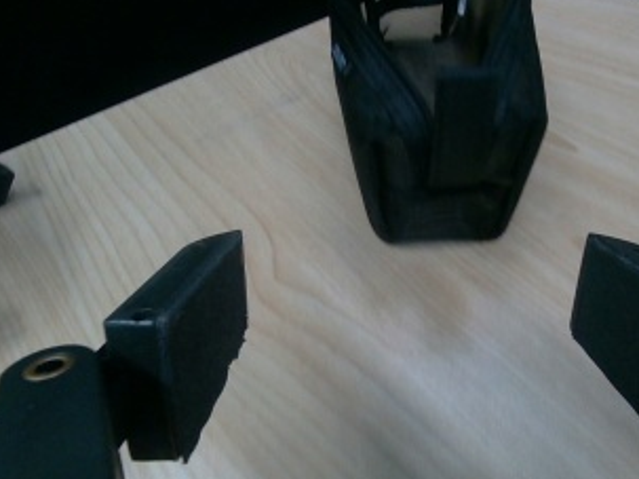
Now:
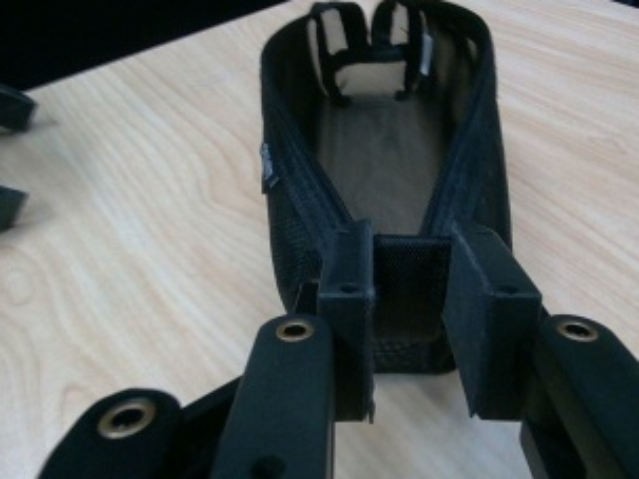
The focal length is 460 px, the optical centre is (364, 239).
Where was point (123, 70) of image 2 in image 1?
[120, 118]
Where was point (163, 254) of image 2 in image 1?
hidden
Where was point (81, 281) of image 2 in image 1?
hidden
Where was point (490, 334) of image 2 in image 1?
on the gripper
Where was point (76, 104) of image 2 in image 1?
[64, 166]
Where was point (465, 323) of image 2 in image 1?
on the gripper
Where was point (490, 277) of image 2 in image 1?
on the gripper
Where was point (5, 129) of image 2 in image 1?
out of view
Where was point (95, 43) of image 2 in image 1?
[94, 80]
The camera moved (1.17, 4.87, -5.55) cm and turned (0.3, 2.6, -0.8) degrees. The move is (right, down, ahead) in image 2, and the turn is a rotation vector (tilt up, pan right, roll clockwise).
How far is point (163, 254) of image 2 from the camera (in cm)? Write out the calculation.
Same point in image 1: hidden, so can't triangulate
Depth ≈ 21.5 cm
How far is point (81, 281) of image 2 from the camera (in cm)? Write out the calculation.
Same point in image 1: hidden, so can't triangulate
Depth ≈ 20.5 cm
